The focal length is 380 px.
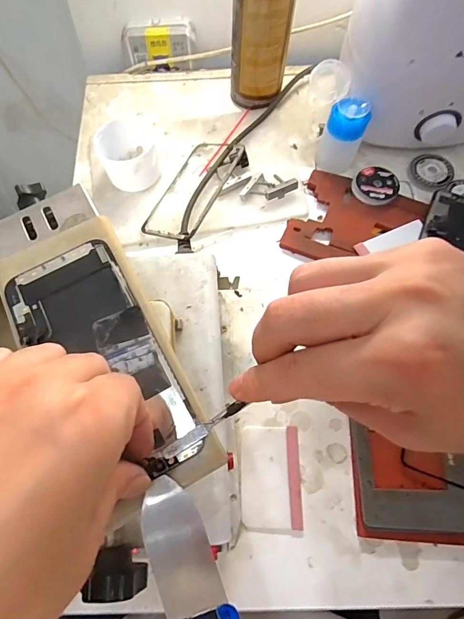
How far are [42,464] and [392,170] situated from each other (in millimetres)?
461

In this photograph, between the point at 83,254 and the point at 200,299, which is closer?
the point at 83,254

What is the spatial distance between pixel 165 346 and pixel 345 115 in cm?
32.7

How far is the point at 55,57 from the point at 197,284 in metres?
0.64

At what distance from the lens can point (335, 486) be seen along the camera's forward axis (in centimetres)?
33.1

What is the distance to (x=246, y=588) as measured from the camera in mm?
303

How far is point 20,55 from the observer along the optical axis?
64.7cm

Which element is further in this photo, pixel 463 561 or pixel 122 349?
pixel 463 561

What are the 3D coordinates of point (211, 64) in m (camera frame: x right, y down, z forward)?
(-0.029, -0.328, 0.504)

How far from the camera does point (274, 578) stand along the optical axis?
12.07 inches

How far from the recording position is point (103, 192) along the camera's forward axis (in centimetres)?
42.5

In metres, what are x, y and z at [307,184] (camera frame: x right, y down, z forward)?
(0.085, -0.144, 0.443)

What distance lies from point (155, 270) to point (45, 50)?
0.62 m

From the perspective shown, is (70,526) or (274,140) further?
(274,140)

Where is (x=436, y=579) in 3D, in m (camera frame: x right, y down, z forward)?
(0.157, 0.209, 0.308)

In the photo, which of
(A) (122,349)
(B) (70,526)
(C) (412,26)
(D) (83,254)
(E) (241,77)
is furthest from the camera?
(E) (241,77)

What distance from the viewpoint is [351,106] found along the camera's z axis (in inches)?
15.52

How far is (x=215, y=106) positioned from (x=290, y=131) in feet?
0.35

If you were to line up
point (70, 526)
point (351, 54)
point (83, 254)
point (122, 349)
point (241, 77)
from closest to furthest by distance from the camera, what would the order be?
point (70, 526), point (122, 349), point (83, 254), point (351, 54), point (241, 77)

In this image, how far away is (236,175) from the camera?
0.44 metres

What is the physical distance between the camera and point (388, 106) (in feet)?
1.29

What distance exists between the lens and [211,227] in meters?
0.42

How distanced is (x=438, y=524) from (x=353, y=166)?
0.37 metres
